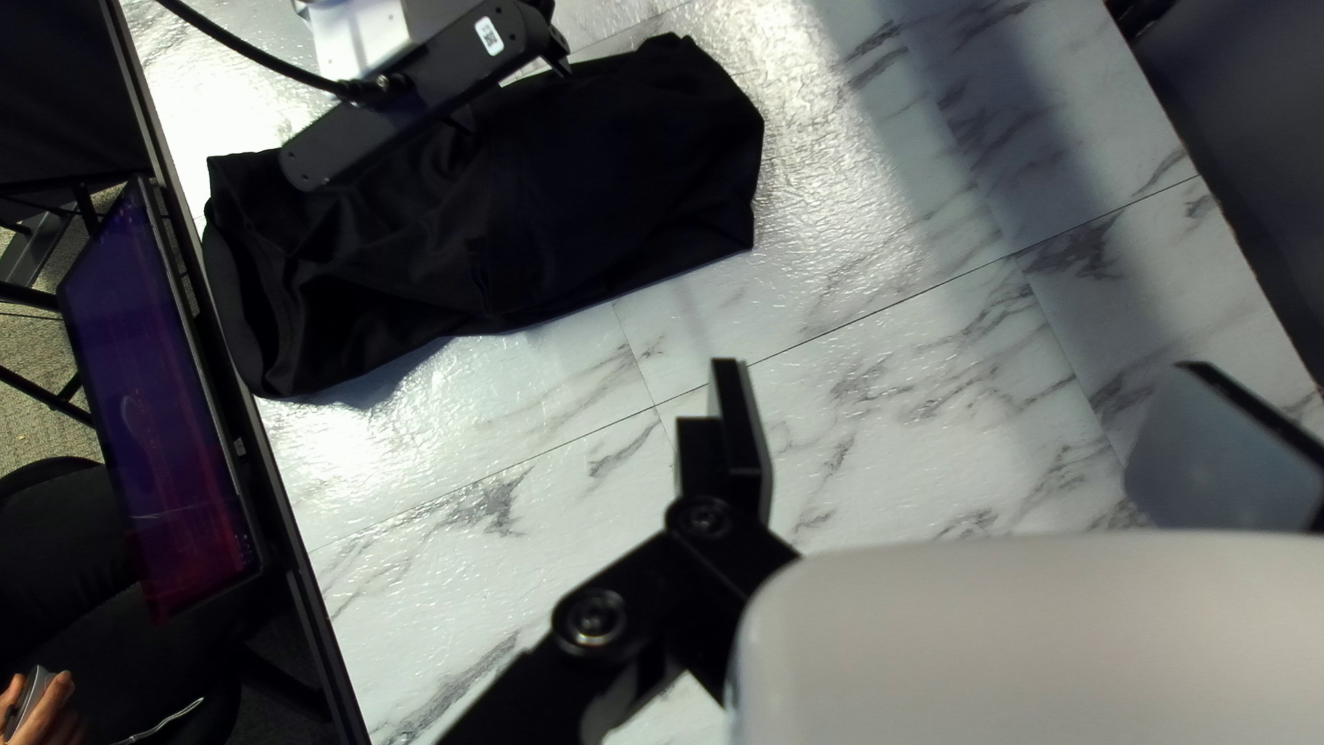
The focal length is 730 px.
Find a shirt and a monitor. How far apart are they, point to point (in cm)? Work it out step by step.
Shirt: at (607, 181), depth ≈ 56.1 cm
Monitor: at (152, 416), depth ≈ 61.6 cm
Difference in the image plane ≈ 43.0 cm
Depth difference = 61.6 - 56.1 = 5.5 cm
Distance = sqrt(difference in the image plane^2 + depth difference^2) = sqrt(43.0^2 + 5.5^2) = 43.4 cm
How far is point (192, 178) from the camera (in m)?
0.632
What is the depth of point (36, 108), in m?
0.688
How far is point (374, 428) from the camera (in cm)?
59.5
